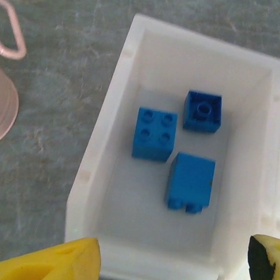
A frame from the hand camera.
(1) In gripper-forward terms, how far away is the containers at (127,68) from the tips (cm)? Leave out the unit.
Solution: 11.2
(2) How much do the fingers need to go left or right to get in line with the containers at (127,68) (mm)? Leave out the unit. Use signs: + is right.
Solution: -31
